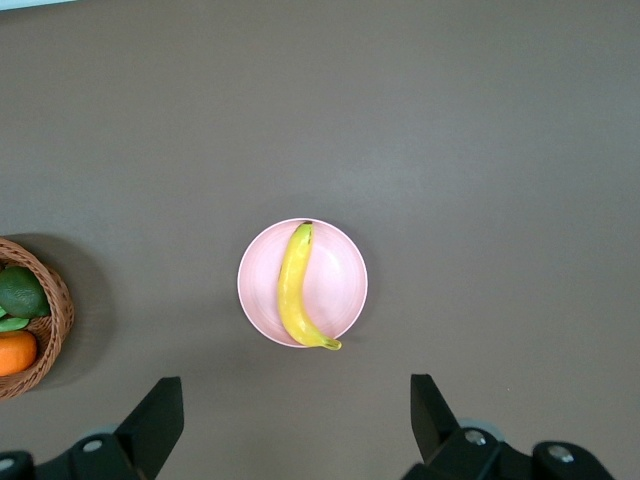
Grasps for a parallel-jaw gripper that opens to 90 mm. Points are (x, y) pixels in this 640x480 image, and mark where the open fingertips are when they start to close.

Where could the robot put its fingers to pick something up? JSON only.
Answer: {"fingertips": [[274, 269], [311, 286]]}

